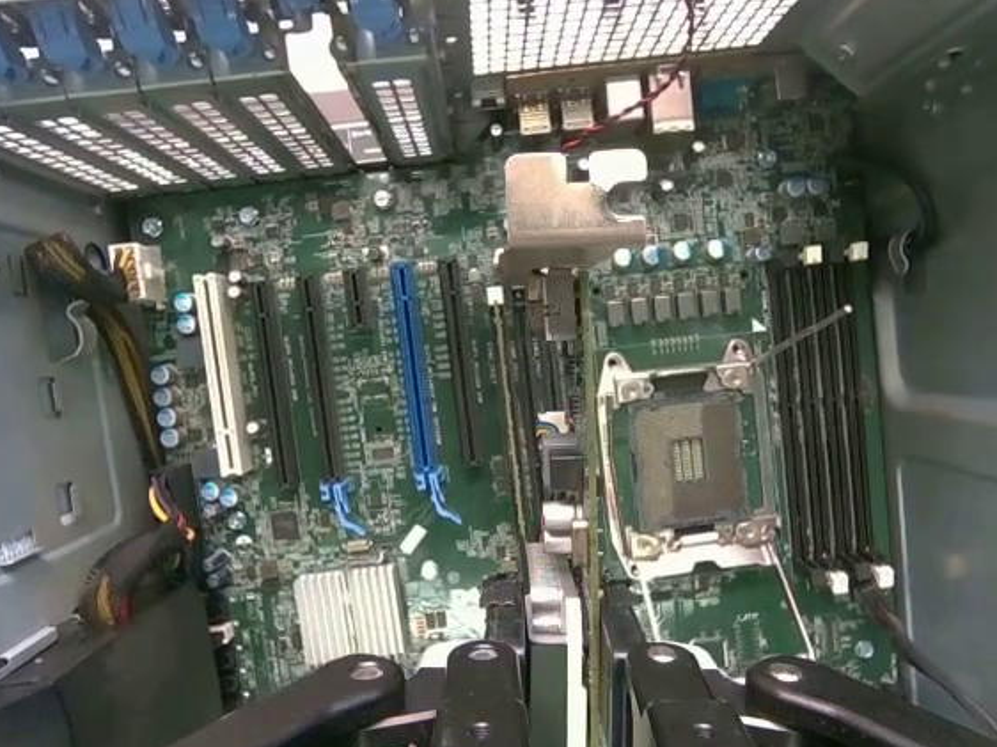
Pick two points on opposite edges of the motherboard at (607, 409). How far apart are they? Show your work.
Real size ≈ 30.8 cm
Edge pixels: (190, 466), (875, 374)
Size in pixels = √((875 - 190)² + (466 - 374)²) = 691 px
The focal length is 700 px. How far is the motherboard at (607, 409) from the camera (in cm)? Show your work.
Depth = focal length × real size / size in pixels = 700 × 30.8 / 691 = 31.2 cm
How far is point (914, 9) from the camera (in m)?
0.206
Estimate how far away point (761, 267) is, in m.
0.310
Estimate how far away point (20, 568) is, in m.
0.220
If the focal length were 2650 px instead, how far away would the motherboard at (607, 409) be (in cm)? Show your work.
Depth = focal length × real size / size in pixels = 2650 × 30.8 / 691 = 118.1 cm
